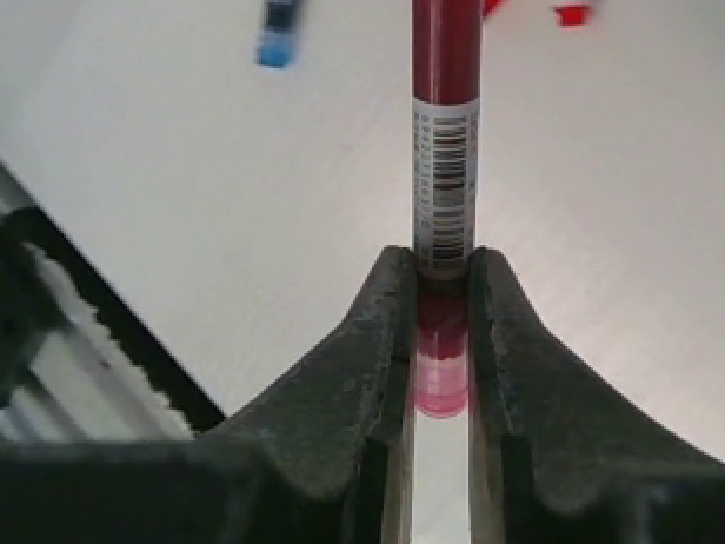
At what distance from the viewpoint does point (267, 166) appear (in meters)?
0.291

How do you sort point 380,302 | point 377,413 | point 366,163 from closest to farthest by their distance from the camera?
point 377,413 < point 380,302 < point 366,163

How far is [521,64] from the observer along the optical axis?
0.792 ft

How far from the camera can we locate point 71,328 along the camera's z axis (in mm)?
348

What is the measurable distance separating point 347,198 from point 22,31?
0.146 m

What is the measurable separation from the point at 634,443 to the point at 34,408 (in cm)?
32.7

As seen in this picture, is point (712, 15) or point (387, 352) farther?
point (712, 15)

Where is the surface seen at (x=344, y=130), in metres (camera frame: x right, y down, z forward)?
(-0.005, -0.042, 0.274)

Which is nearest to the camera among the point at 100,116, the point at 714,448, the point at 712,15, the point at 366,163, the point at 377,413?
the point at 377,413

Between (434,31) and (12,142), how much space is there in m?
0.267

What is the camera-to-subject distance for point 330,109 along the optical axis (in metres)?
0.275

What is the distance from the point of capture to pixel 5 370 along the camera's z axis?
0.356m

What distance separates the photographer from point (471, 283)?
13.3 cm

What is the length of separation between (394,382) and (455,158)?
4.5 cm

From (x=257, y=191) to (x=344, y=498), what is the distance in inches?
9.74

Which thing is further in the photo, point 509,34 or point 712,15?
point 509,34

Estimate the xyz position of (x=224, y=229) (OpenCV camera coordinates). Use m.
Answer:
(-0.044, -0.014, 0.304)

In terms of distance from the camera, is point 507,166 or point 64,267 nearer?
point 507,166

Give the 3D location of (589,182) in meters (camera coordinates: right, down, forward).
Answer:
(0.060, -0.024, 0.239)

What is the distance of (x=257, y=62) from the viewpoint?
0.277 meters

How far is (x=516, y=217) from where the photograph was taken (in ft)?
0.824

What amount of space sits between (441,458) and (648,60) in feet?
0.428

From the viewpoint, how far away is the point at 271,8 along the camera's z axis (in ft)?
0.887
